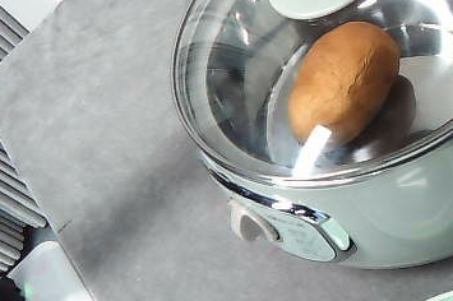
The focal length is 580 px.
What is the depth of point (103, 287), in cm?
51.5
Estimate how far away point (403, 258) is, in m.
0.35
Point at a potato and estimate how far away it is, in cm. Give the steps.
Position in the image: (349, 72)
Edges: (322, 124), (371, 25)
Size in pixels = √((371 − 322)² + (124 − 25)²) = 110 px
True size ≈ 7.2 cm
Distance from the camera = focal length × true size / size in pixels = 580 × 7.2 / 110 = 38.0 cm
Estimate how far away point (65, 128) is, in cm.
64.2
